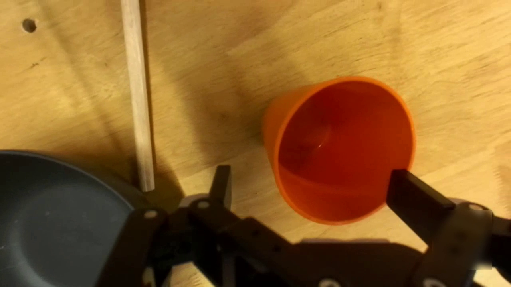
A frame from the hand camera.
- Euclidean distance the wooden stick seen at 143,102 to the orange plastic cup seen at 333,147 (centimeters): 14.4
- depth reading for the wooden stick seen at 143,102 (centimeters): 21.1
